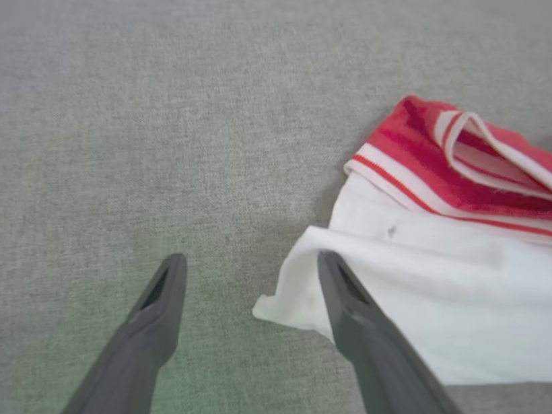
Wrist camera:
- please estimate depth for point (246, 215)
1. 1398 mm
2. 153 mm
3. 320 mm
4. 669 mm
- 2.
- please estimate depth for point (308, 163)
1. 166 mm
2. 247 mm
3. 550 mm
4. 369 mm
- 1.
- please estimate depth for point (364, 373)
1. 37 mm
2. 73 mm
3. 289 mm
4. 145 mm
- 2.
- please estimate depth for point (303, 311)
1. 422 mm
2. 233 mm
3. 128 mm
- 3.
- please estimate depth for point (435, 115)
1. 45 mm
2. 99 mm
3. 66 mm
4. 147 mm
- 4.
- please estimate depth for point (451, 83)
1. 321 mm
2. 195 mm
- 2.
